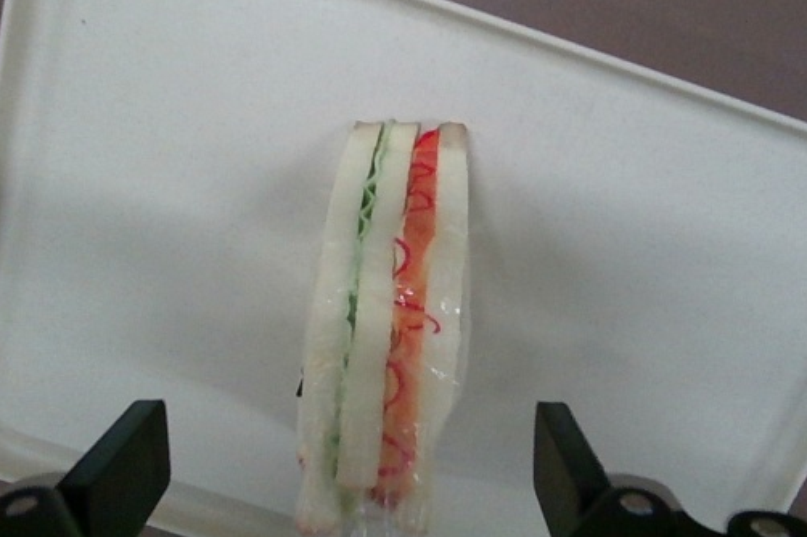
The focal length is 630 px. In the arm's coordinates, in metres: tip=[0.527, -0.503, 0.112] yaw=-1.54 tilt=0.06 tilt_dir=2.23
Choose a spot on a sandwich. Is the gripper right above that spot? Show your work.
Sandwich: pixel (385, 333)
Where the gripper would land: (363, 381)
Error right in the picture: about 0.006 m
Error up in the picture: about 0.012 m
Picture right, in the arm's axes = (cos(yaw), sin(yaw)) = (cos(-1.54), sin(-1.54)) = (0.031, -1.000)
Picture up, in the arm's axes = (-sin(yaw), cos(yaw)) = (1.000, 0.031)
Move = error right * picture right + error up * picture up = 0.006 * (0.031, -1.000) + 0.012 * (1.000, 0.031) = (0.012, -0.006) m
Goal = tip + move = (0.527, -0.503) + (0.012, -0.006) = (0.539, -0.509) m
Length of the move = sqrt(0.012^2 + (-0.006)^2) = 0.013 m
Lined up (within 0.02 m)? 0.013 < 0.02, so yes
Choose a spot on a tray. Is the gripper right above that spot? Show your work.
Tray: pixel (124, 140)
Where the gripper would land: (363, 381)
Error right in the picture: about -0.110 m
Error up in the picture: about 0.061 m
Picture right, in the arm's axes = (cos(yaw), sin(yaw)) = (cos(-1.54), sin(-1.54)) = (0.031, -1.000)
Picture up, in the arm's axes = (-sin(yaw), cos(yaw)) = (1.000, 0.031)
Move = error right * picture right + error up * picture up = -0.110 * (0.031, -1.000) + 0.061 * (1.000, 0.031) = (0.058, 0.112) m
Goal = tip + move = (0.527, -0.503) + (0.058, 0.112) = (0.585, -0.391) m
Length of the move = sqrt(0.058^2 + 0.112^2) = 0.126 m
Lined up (within 0.02 m)? 0.126 >= 0.02, so no
